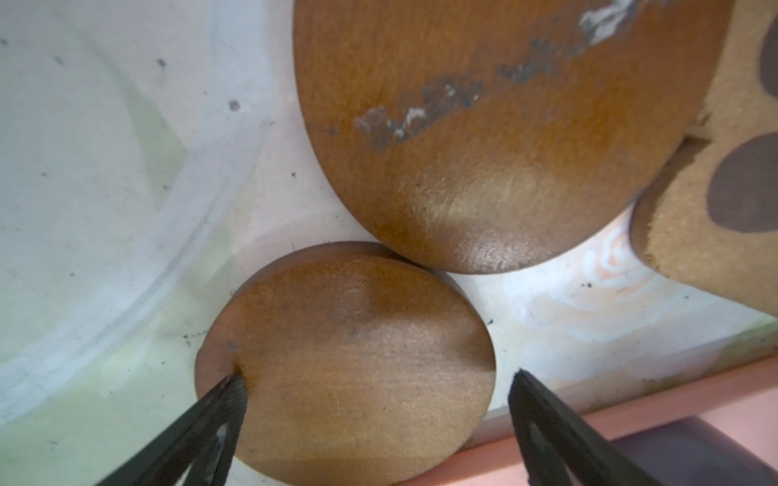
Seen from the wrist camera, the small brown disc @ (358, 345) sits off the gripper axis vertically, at 1.3 cm up.
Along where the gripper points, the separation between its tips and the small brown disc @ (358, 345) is 0.6 cm.
